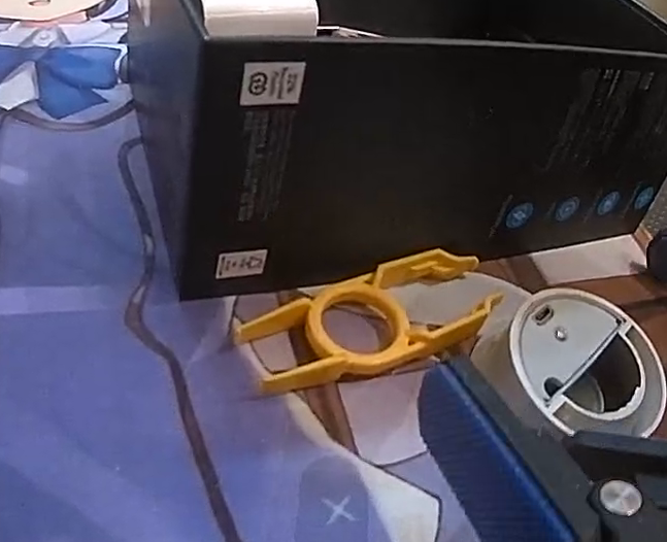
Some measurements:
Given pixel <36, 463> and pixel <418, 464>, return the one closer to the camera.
pixel <36, 463>

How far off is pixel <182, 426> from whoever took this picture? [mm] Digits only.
138

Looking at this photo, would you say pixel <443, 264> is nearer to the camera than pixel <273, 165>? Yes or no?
No

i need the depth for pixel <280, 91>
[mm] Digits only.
124

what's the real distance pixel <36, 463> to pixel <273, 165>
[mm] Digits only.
83

